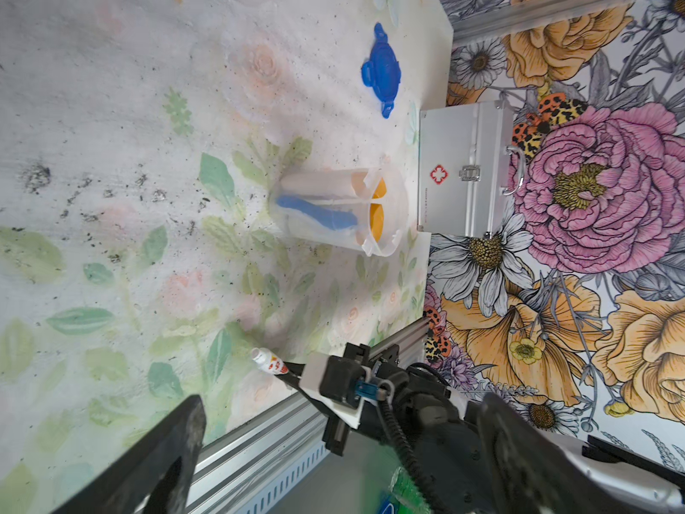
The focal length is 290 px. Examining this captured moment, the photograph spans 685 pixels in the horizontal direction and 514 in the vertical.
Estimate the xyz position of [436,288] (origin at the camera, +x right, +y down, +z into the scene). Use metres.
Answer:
(0.273, 0.086, 0.840)

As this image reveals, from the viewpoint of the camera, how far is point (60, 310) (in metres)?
0.20

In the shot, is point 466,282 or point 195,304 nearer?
point 195,304

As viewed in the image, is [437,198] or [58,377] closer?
[58,377]

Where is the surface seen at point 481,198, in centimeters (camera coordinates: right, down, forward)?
(28.6, -11.4, 58.8)

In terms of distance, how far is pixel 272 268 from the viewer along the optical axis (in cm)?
34.9

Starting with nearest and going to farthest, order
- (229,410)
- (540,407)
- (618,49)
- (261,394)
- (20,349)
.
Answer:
(20,349), (229,410), (261,394), (618,49), (540,407)

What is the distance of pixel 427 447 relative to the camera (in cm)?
23.2

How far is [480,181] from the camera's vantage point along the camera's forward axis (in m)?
0.58

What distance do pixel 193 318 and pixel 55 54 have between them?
20.5 cm

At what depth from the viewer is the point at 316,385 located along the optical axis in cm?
24.8

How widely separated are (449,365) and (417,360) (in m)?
0.10

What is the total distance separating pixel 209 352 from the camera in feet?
0.97

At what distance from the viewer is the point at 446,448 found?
9.02 inches

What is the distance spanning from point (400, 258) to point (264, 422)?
1.305 feet

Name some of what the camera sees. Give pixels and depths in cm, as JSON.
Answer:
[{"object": "blue toothbrush", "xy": [317, 215], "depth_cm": 28.7}]

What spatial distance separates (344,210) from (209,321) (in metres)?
0.17

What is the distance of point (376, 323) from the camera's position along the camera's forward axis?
58.8cm
